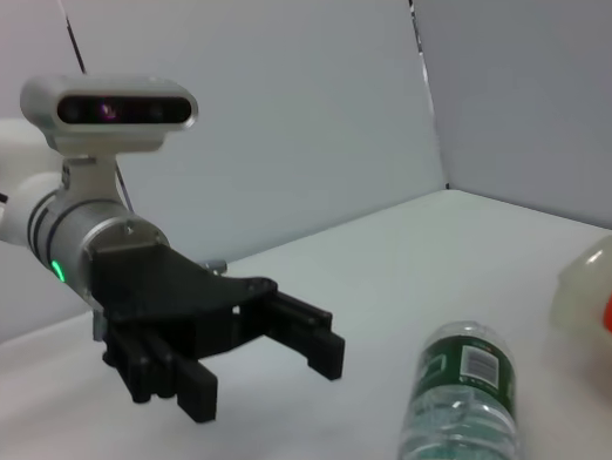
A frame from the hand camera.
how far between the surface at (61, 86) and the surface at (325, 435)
271 mm
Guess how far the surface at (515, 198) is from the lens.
820 mm
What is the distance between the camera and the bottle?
363 mm
